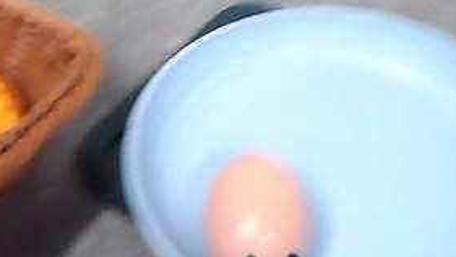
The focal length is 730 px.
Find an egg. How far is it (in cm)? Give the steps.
Location: (257, 215)
Endpoints: (206, 218), (309, 218)
Size in the image = 309 - 206 = 103 px
Physical size ≈ 4.2 cm
Depth = focal length × physical size / size in the image = 730 × 4.2 / 103 = 29.8 cm
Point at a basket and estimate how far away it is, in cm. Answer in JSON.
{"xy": [39, 52], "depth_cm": 34.6}
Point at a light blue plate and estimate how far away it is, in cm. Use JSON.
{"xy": [425, 158], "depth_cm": 36.4}
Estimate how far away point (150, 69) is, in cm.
41.2
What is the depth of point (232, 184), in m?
0.300
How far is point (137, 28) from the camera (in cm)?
43.6
